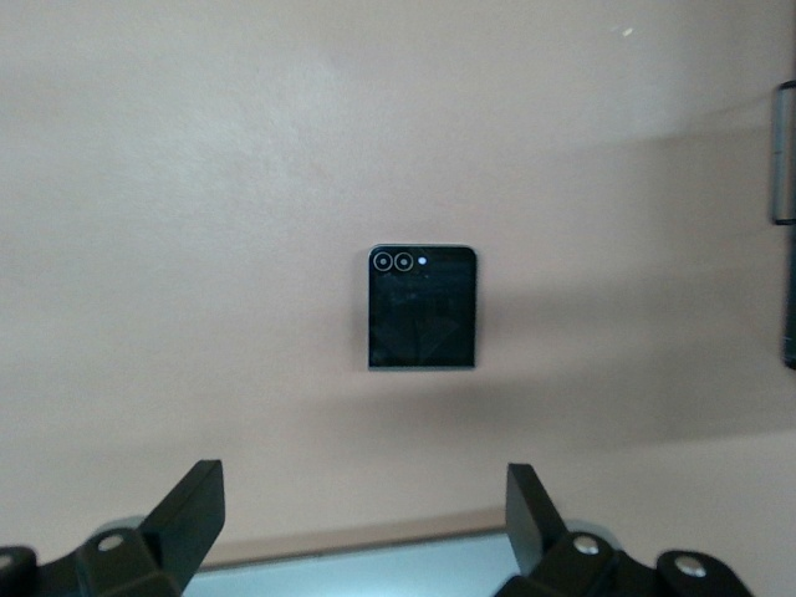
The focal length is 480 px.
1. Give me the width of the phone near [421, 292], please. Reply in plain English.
The span of the phone near [421, 292] from edge to edge is 2.7 inches.
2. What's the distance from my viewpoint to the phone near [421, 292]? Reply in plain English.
The phone near [421, 292] has a depth from the camera of 12.4 inches.
